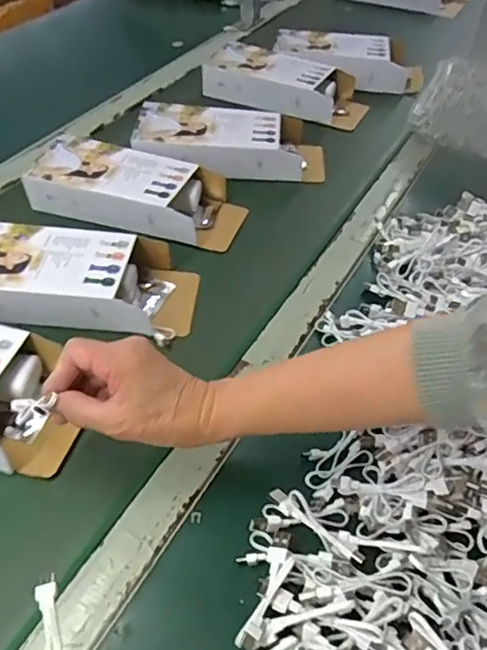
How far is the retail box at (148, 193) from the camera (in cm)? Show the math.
Opposite edges: (33, 167), (247, 217)
Real span ≈ 26.9 cm
Span in the image = √((247 - 33)² + (217 - 167)²) = 220 px
Focal length ≈ 550 px
Distance from the camera = focal length × real span / span in the image = 550 × 26.9 / 220 = 67.2 cm
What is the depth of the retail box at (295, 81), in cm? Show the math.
Opposite edges: (201, 67), (368, 107)
Real span ≈ 27.3 cm
Span in the image = √((368 - 201)² + (107 - 67)²) = 172 px
Distance from the camera = focal length × real span / span in the image = 550 × 27.3 / 172 = 87.3 cm
